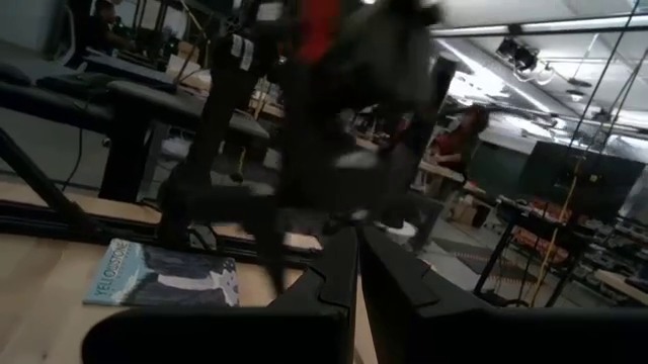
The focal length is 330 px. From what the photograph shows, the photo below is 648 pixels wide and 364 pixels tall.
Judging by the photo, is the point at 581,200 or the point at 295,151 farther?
the point at 581,200

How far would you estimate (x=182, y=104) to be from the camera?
950 millimetres

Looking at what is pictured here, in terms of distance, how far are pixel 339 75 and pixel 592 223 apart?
2492 millimetres

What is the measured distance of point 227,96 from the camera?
50.9 cm

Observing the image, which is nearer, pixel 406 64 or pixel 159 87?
pixel 406 64

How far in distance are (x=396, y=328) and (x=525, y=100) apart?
5703mm

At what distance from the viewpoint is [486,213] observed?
5.60 metres

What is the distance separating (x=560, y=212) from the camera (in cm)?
211.0

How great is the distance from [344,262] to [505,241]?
300.2 centimetres

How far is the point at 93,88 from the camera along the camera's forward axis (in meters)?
0.91

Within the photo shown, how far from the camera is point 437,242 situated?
4.18 meters

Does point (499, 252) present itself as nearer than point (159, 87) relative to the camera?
No

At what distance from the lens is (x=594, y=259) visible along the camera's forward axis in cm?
216.0

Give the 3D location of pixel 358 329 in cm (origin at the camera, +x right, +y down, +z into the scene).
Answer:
(3.6, 16.6, 37.2)

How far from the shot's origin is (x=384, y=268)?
0.08 meters

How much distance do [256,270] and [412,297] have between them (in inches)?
25.79

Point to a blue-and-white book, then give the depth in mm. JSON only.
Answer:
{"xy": [163, 278], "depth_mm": 540}

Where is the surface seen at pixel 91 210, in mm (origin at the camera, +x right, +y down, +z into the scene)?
(-455, 54, 629)
